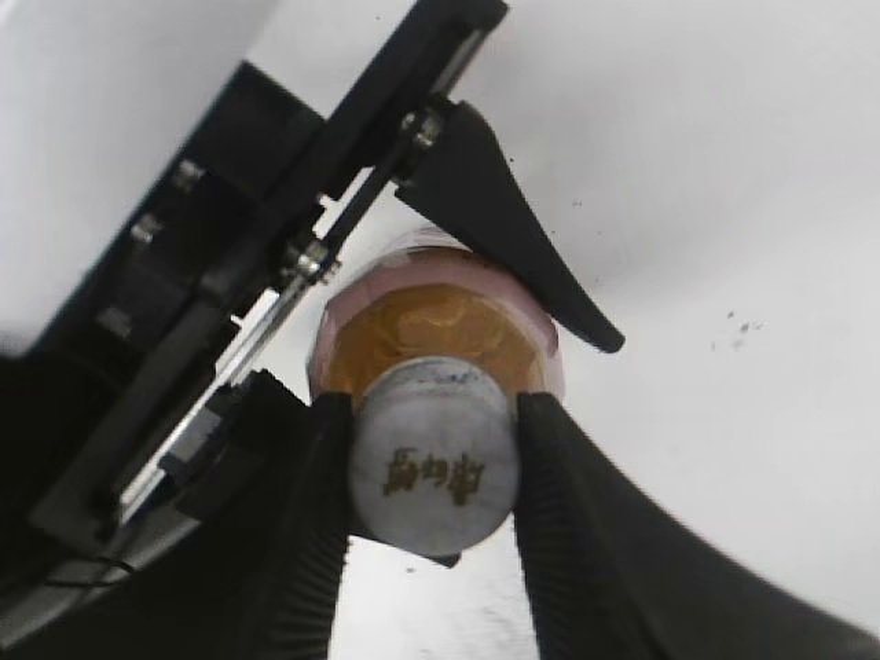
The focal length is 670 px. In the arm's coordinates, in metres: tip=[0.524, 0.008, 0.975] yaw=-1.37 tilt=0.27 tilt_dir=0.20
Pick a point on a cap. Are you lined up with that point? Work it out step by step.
Cap: pixel (431, 472)
Where the gripper would land: (437, 446)
Offset right in the picture ≈ -0.002 m
Offset up in the picture ≈ 0.002 m
Picture right, in the arm's axes = (cos(yaw), sin(yaw)) = (cos(-1.37), sin(-1.37)) = (0.199, -0.980)
Picture up, in the arm's axes = (-sin(yaw), cos(yaw)) = (0.980, 0.199)
Move = offset right * picture right + offset up * picture up = -0.002 * (0.199, -0.980) + 0.002 * (0.980, 0.199) = (0.002, 0.002) m
New position = tip + move = (0.524, 0.008) + (0.002, 0.002) = (0.526, 0.010) m
Length of the move = sqrt(0.002^2 + 0.002^2) = 0.003 m
Lined up (within 0.02 m)? 0.003 < 0.02, so yes
